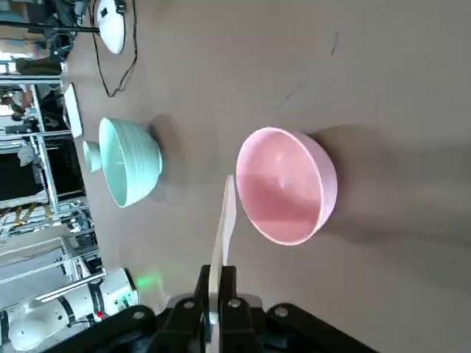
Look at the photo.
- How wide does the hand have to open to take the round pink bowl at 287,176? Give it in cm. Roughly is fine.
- 12 centimetres
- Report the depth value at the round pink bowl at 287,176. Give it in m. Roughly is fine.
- 0.32 metres
